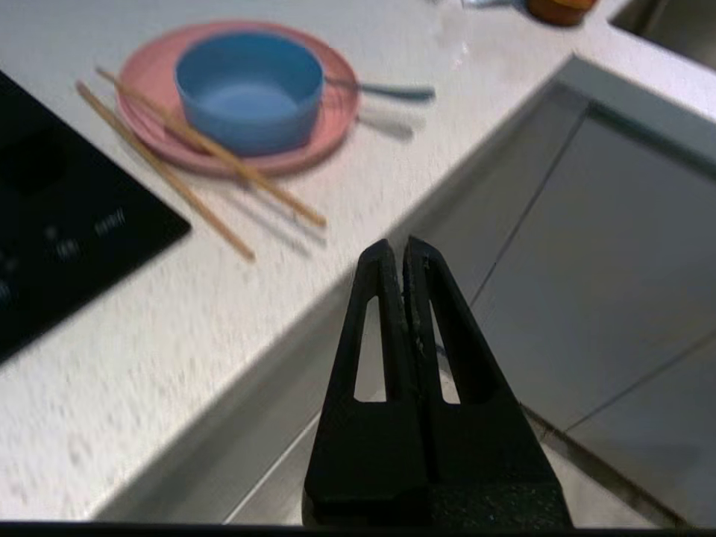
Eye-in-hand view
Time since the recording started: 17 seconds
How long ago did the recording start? 17 seconds
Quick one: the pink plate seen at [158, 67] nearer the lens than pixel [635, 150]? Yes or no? Yes
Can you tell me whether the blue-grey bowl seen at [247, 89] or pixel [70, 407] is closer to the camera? Pixel [70, 407]
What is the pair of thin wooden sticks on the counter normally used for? They are chopsticks, used for picking up and eating food.
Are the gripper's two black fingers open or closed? Closed, or nearly so
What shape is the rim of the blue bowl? Round
